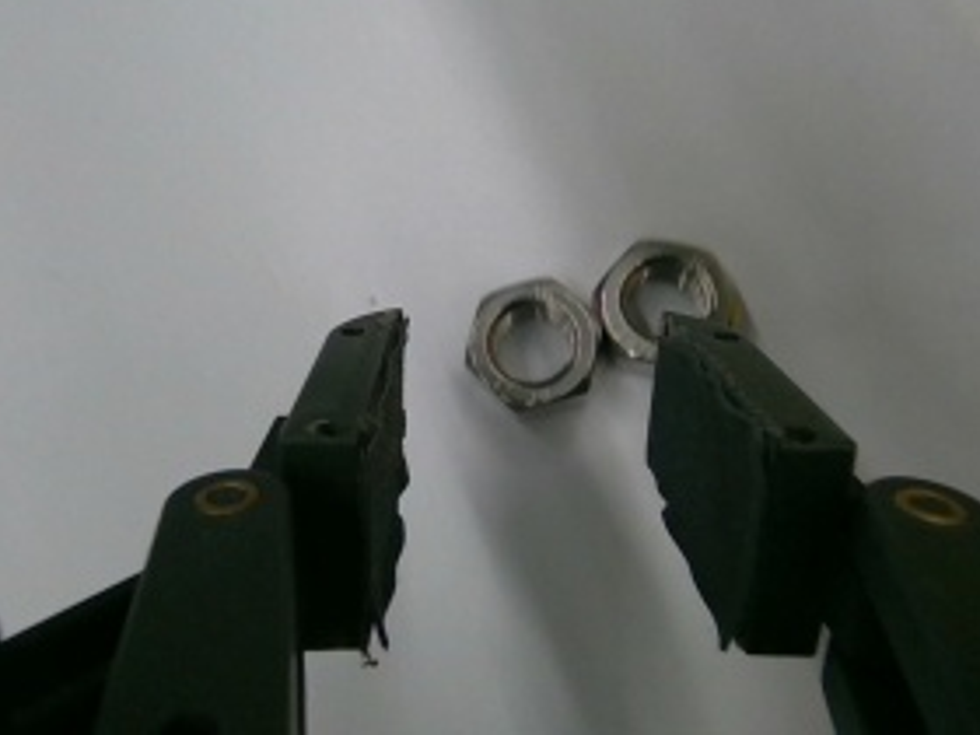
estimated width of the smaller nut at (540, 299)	2.2 cm
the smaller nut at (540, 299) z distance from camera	12.7 cm
